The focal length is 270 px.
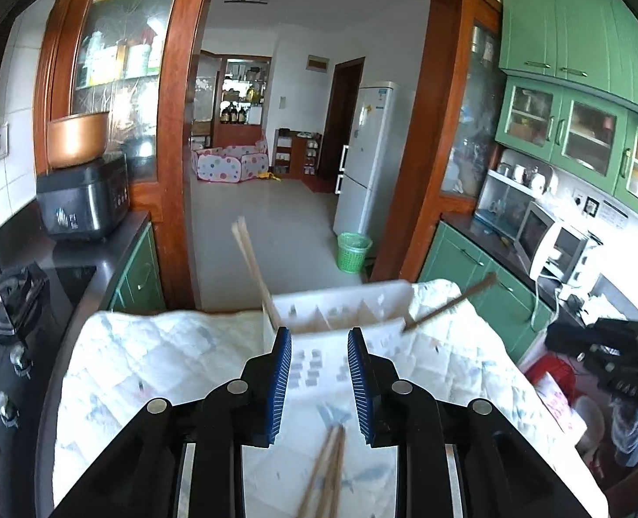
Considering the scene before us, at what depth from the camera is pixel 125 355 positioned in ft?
1.036

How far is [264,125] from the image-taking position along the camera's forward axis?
400.1 cm

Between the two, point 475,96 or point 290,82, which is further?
point 290,82

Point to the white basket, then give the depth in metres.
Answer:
(343, 311), 0.330 metres

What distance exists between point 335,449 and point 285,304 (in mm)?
191

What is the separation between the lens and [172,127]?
0.741m

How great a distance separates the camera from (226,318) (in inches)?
17.05

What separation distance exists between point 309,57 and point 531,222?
13.568 feet

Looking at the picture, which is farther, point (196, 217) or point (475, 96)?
point (196, 217)

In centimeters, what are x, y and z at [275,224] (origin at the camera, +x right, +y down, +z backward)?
(-43.8, -35.2, -268.7)

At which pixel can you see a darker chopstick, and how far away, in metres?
(450, 303), 0.294 metres

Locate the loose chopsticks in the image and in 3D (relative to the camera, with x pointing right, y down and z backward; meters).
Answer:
[323,479], at (0.005, 0.251, -0.232)

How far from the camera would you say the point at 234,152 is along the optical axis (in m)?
3.804

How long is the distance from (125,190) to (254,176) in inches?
135.64

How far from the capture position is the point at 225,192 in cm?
332.1

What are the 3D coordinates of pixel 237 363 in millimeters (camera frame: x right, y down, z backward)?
(-120, 152, -362)

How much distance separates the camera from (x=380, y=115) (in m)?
1.721

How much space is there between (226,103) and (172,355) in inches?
190.56

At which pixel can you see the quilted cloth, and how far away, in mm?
(150, 379), 299 mm

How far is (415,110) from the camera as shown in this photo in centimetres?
123.1

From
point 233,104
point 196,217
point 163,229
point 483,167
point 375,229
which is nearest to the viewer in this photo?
point 163,229
